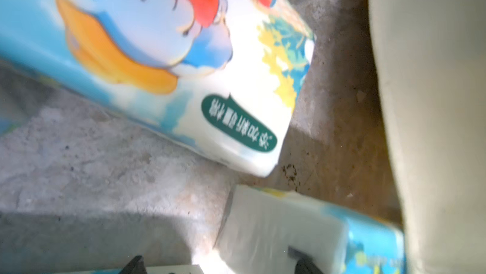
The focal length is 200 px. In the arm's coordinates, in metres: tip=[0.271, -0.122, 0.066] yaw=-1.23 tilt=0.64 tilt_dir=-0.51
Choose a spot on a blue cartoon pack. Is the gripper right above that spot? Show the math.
Blue cartoon pack: at (184, 43)
Spot straight below the gripper: (181, 219)
Error right in the image ~ -0.017 m
Error up in the image ~ 0.090 m
Image right, in the arm's axes = (cos(yaw), sin(yaw)) = (cos(-1.23), sin(-1.23)) = (0.334, -0.942)
Image up, in the arm's axes = (-sin(yaw), cos(yaw)) = (0.942, 0.334)
Move = error right * image right + error up * image up = -0.017 * (0.334, -0.942) + 0.090 * (0.942, 0.334) = (0.079, 0.046) m
New position = tip + move = (0.271, -0.122) + (0.079, 0.046) = (0.350, -0.076) m
Distance to move = sqrt(0.079**2 + 0.046**2) = 0.091 m
Lined up (within 0.02 m)? 0.091 >= 0.02, so no
